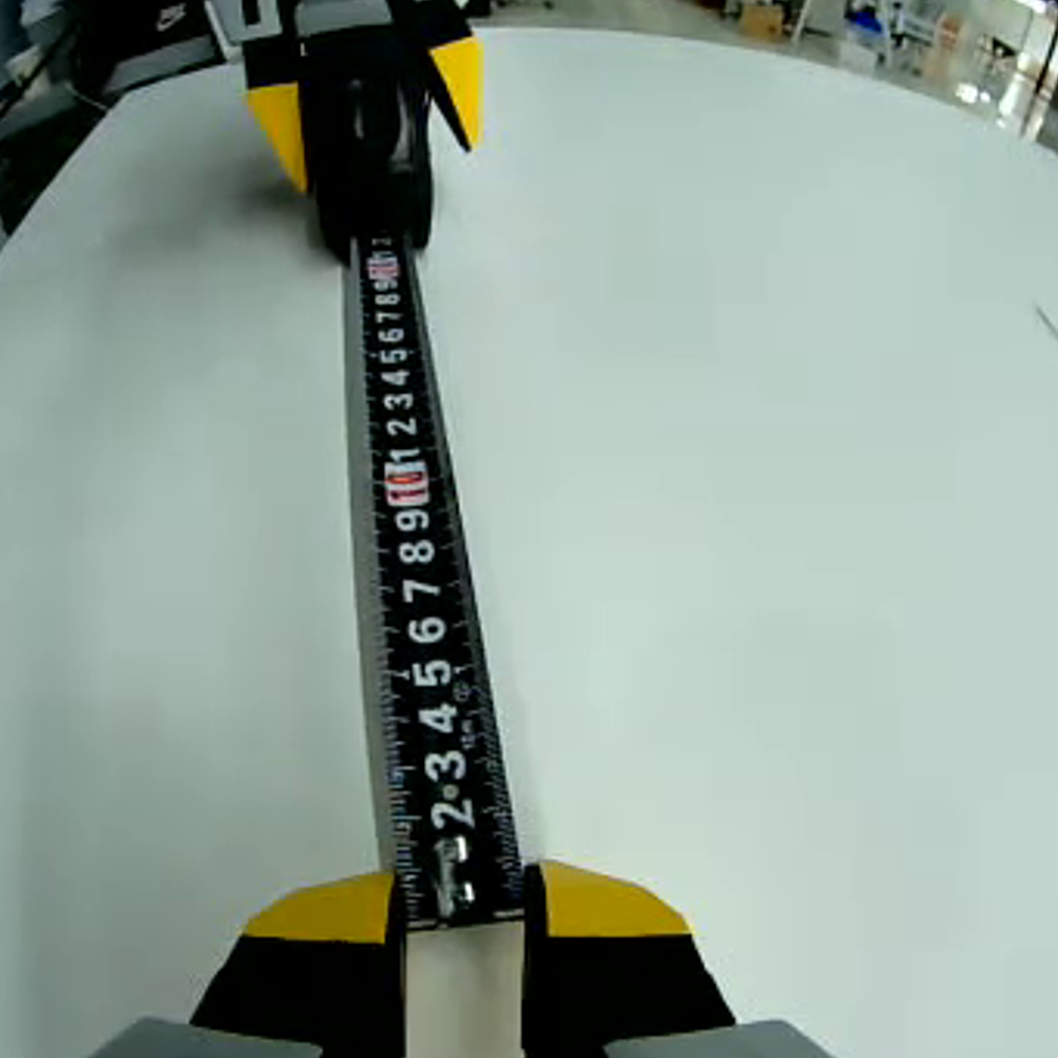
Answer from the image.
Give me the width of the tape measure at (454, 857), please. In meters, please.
0.023 metres
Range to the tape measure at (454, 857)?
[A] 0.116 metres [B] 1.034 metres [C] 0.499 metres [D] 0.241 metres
A
